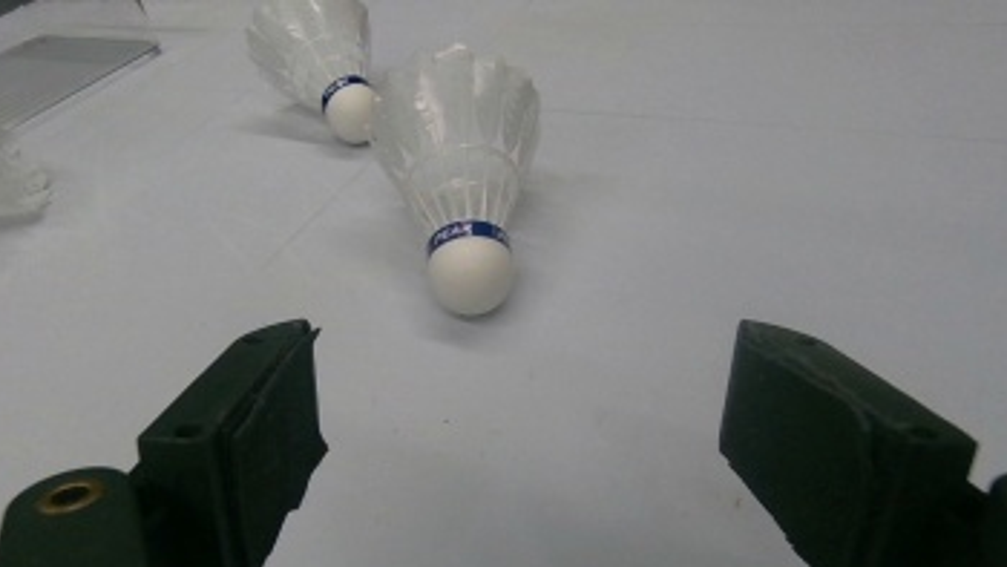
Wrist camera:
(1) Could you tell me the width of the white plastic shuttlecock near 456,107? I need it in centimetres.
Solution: 4.6 cm.
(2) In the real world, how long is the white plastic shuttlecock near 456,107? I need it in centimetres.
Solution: 7.2 cm.
